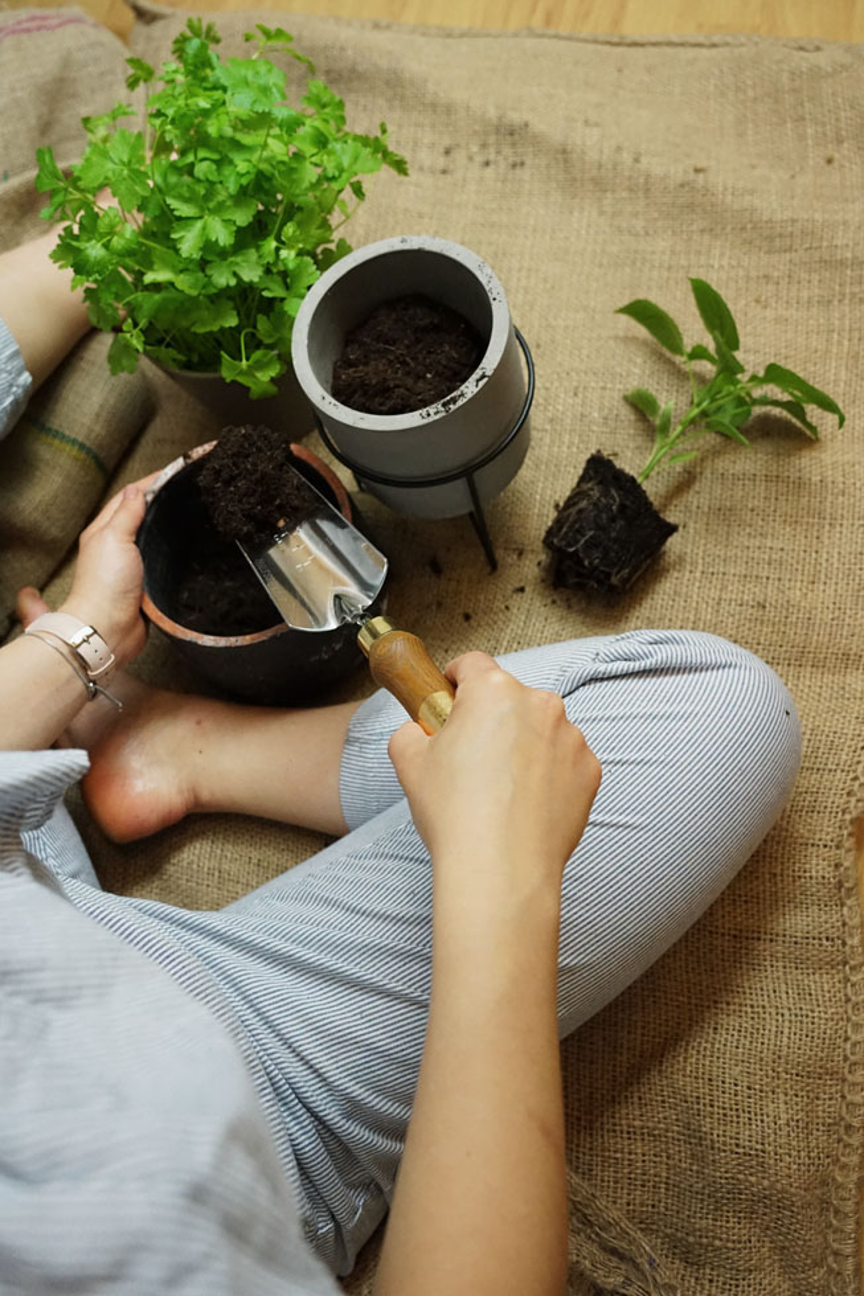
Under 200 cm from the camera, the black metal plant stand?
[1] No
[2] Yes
2
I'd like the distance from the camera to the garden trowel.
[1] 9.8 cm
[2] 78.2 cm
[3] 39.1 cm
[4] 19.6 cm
2
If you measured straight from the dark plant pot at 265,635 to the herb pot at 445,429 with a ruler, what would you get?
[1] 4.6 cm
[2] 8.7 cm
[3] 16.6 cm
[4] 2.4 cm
3
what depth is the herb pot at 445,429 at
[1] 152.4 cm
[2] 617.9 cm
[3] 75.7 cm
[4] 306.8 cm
3
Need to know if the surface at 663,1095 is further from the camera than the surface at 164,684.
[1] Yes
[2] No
2
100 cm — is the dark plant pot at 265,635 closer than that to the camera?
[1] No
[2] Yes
2
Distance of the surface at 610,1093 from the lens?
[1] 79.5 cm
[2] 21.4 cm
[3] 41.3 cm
1
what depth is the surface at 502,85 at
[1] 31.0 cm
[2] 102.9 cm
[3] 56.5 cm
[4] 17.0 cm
2
